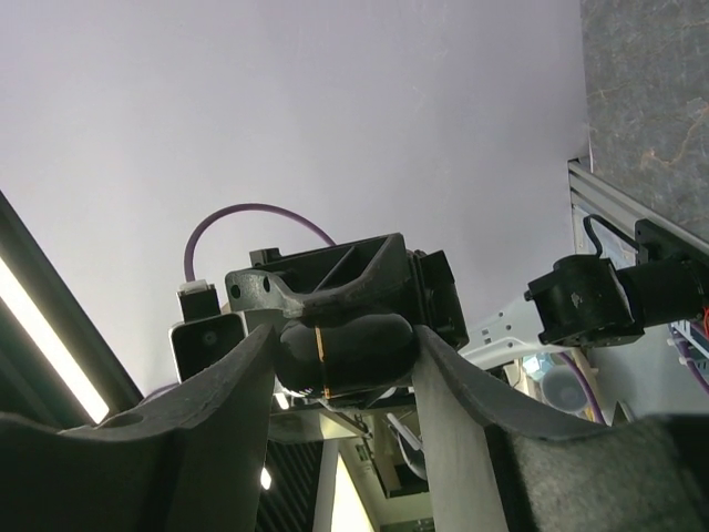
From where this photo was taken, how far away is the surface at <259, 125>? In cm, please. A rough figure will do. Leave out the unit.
67
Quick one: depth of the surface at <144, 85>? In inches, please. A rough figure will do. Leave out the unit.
25
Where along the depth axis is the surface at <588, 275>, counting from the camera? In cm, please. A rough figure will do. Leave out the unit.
41
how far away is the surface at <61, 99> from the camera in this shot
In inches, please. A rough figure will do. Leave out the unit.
26
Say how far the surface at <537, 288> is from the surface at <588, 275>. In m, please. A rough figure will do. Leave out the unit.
0.05
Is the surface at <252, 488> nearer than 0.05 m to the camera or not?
No.
